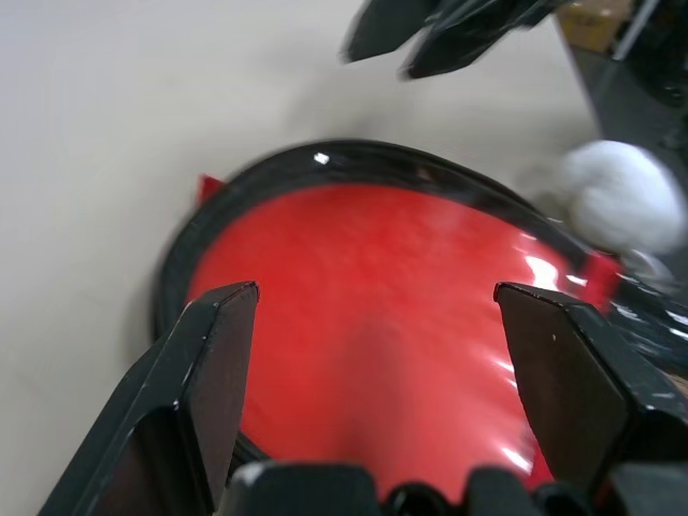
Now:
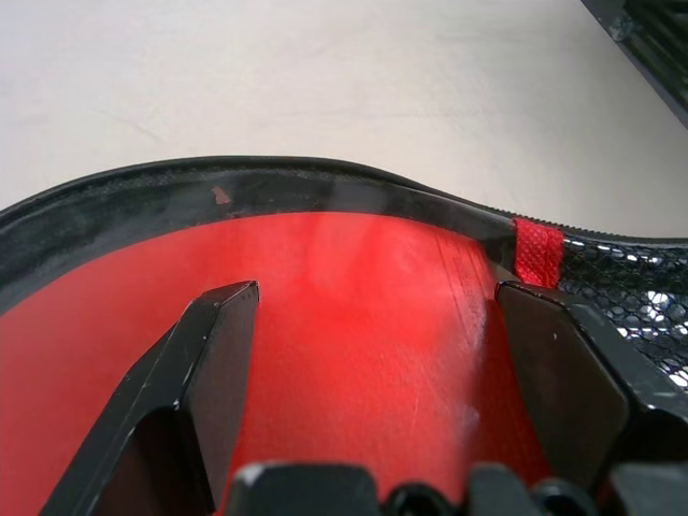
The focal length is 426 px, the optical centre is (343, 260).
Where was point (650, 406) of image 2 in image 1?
on the gripper
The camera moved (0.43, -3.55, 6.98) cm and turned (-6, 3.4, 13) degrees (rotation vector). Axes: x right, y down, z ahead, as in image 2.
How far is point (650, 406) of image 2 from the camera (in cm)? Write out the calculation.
In image 1: it moves with the camera, so can't triangulate
Depth by eye ≈ 5.8 cm
